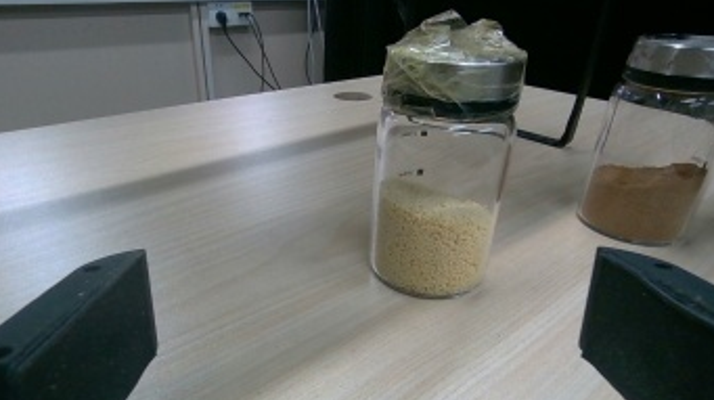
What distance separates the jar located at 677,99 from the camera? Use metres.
The depth is 0.226 metres.

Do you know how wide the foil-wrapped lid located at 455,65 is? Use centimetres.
Looks like 5.4 centimetres.

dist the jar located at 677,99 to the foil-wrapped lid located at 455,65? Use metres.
0.143 metres

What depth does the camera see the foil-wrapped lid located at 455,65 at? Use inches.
Close to 6.5 inches.

